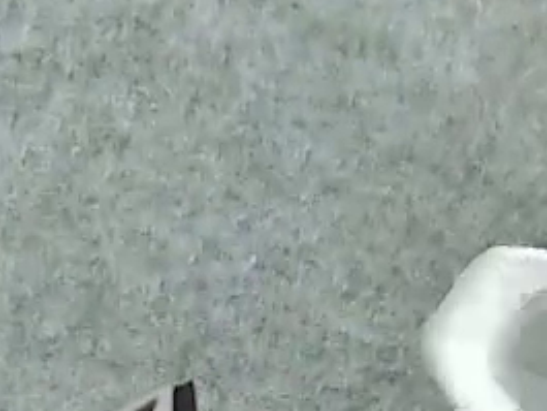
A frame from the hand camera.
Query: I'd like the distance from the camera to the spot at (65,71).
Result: About 30 cm from the camera.
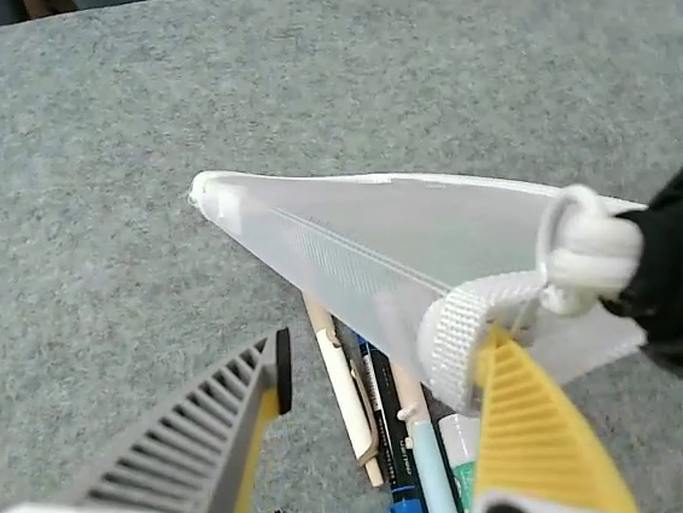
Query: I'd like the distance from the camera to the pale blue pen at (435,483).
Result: About 25 cm from the camera.
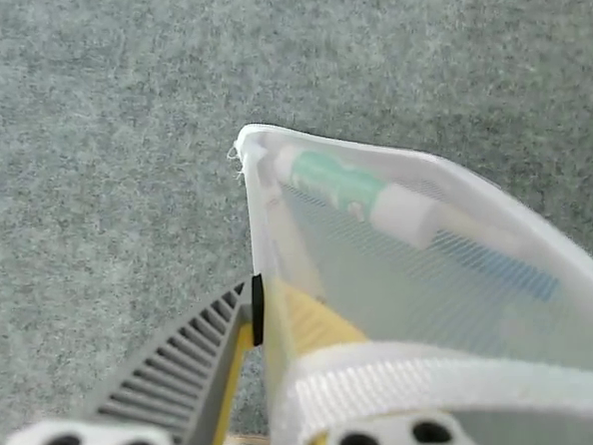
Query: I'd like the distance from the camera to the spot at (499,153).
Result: About 29 cm from the camera.
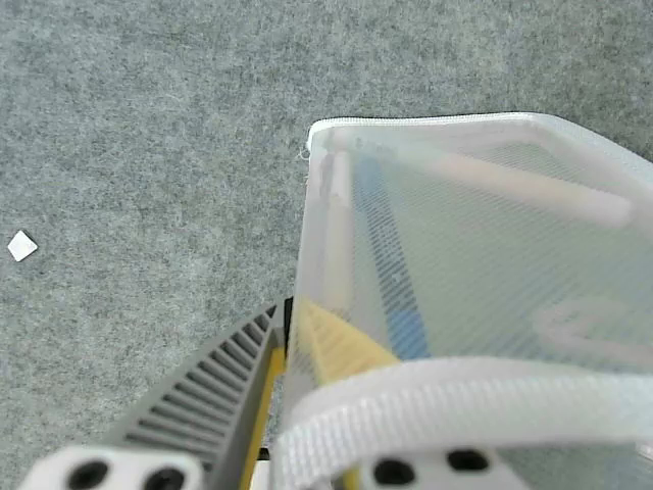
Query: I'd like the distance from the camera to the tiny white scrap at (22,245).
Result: About 25 cm from the camera.
